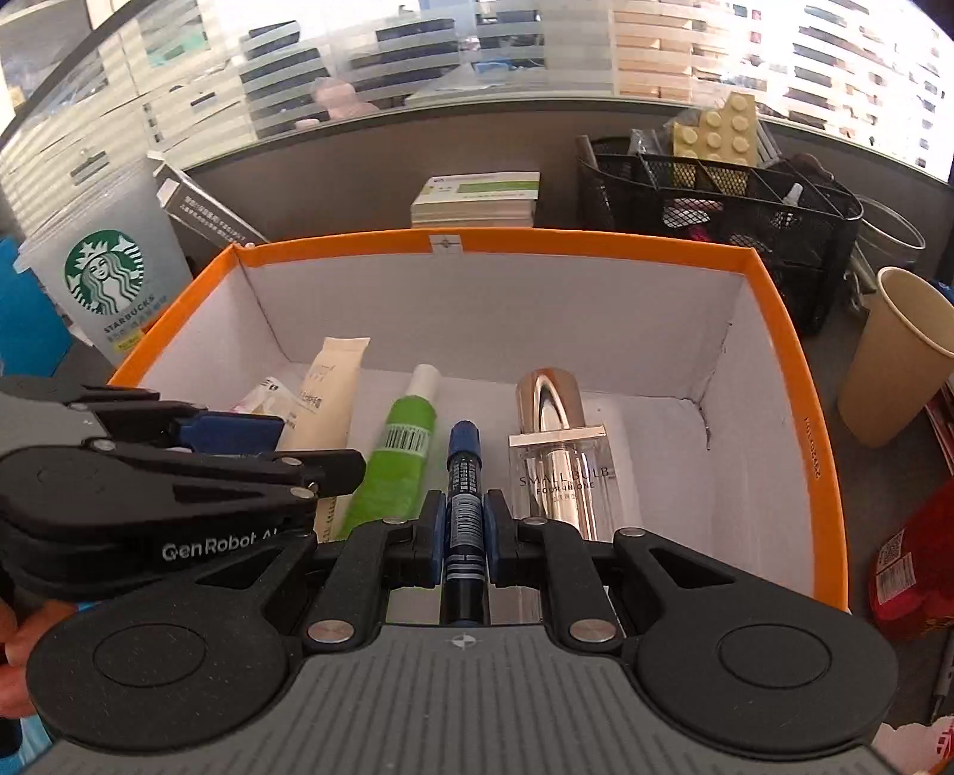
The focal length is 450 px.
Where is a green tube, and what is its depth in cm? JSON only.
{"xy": [389, 490], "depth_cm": 21.0}
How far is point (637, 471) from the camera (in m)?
0.212
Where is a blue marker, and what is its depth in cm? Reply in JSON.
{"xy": [465, 563], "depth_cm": 10.2}
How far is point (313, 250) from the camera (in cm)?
22.2
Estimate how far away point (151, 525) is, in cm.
7.1
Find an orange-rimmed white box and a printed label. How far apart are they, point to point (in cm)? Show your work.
Orange-rimmed white box: pixel (674, 334), depth ~ 20.2 cm
Printed label: pixel (399, 437), depth ~ 22.5 cm
Difference across the image ~ 14.7 cm
Depth difference = 22.5 - 20.2 = 2.3 cm
Distance = sqrt(difference across the image**2 + depth difference**2) = sqrt(14.7**2 + 2.3**2) = 14.9 cm
